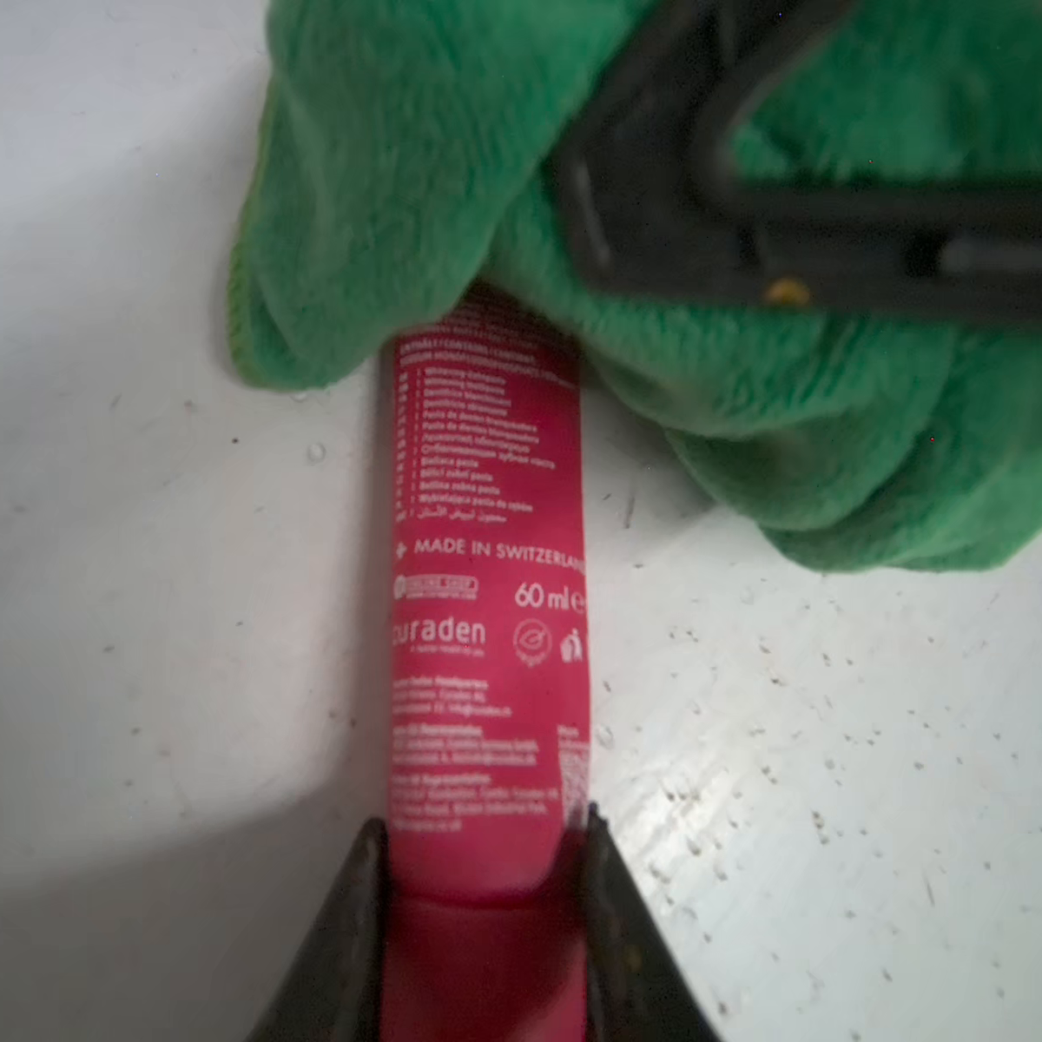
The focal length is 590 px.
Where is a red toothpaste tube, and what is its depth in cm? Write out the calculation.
Pixel: (484, 541)
Opposite edges: (391, 665), (589, 665)
Apparent span = 589 - 391 = 198 px
Physical span ≈ 3.2 cm
Distance = focal length * physical span / apparent span = 590 * 3.2 / 198 = 9.5 cm
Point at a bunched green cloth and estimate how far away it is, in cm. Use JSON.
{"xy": [817, 406], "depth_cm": 6.2}
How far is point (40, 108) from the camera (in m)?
0.116
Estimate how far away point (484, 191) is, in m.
0.057
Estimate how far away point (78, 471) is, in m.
0.101
